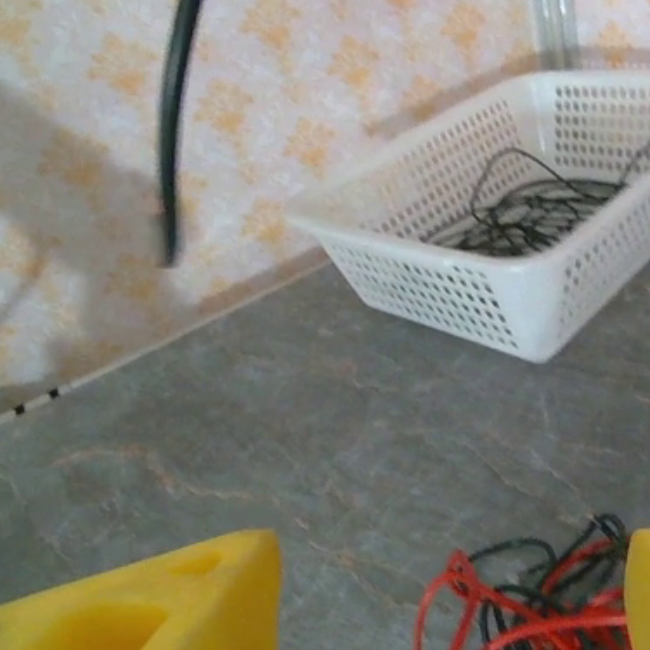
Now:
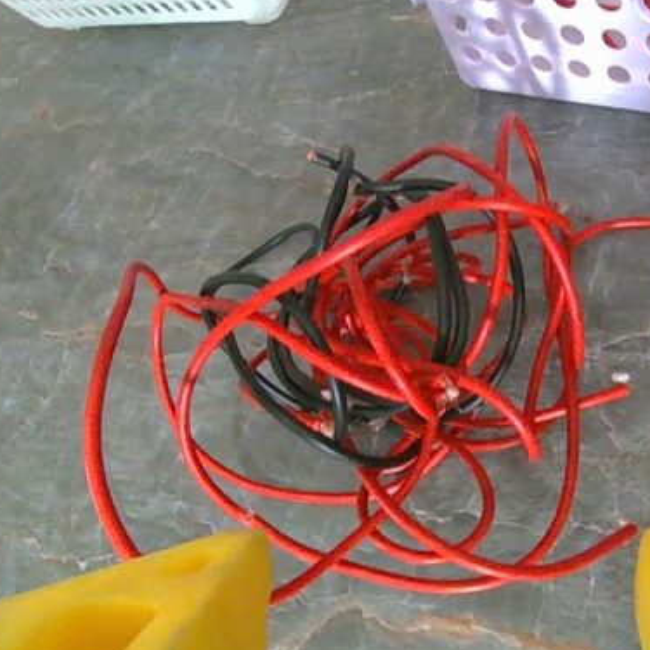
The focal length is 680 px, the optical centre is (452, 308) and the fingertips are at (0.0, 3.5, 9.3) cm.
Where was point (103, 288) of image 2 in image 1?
[365, 526]
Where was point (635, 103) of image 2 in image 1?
out of view
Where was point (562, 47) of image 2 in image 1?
out of view
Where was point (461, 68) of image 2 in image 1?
out of view
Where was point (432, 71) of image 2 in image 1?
out of view
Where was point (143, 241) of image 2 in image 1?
[404, 500]
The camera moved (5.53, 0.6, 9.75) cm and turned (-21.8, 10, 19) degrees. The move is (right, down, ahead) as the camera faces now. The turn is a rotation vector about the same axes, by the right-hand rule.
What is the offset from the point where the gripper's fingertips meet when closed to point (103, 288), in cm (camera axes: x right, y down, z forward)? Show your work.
In image 1: (365, 526)
Lens distortion: small
Without the rotation = (365, 526) rotated by (21.8, -10, -19) degrees = (282, 302)
Parallax in x = 282 − 103 = 179 px
Pixels from centre = 282 − 452 = -170 px
Depth = (focal length × move right − pixels from centre × move ahead) ÷ parallax = (680 × 5.53 − (-170) × 9.75) ÷ 179 = (3760.4 − (-1657.5)) ÷ 179 = 5417.9 ÷ 179 = 30.3 cm
Right of the camera = (x − centre x) × depth ÷ focal length = (103 − 452) × 30.3 ÷ 680 = -15.6 cm
Down from the camera = (y − centre y) × depth ÷ focal length = (288 − 308) × 30.3 ÷ 680 = -0.9 cm
From the fingertips = (right, down, depth) − fingertips = (-15.6, -0.9, 30.3) − (0.0, 3.5, 9.3) = (-15.6, -4.4, 21.0) cm
Between the fingers? no
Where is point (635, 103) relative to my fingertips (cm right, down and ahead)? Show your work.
In image 1: out of view, so can't triangulate
Estimated depth ≈ 24.1 cm
Right of the camera = (x − centre x) × depth ÷ focal length = (635 − 452) × 24.1 ÷ 680 = 6.5 cm
Down from the camera = (y − centre y) × depth ÷ focal length = (103 − 308) × 24.1 ÷ 680 = -7.3 cm
From the fingertips = (right, down, depth) − fingertips = (6.5, -7.3, 24.1) − (0.0, 3.5, 9.3) = (6.5, -10.8, 14.8) cm
Between the fingers? no
